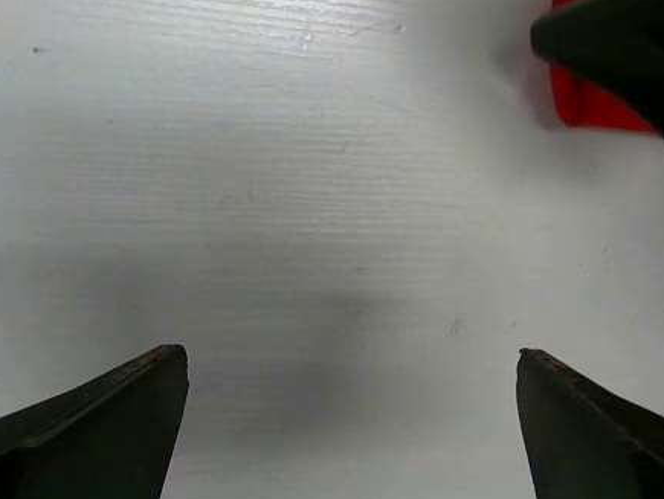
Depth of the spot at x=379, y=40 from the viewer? 20.2 cm.
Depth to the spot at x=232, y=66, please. 19.8 cm.
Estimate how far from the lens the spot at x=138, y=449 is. 12.1 cm.
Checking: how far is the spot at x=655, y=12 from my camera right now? 13.5 cm.
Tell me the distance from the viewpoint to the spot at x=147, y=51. 19.3 cm.
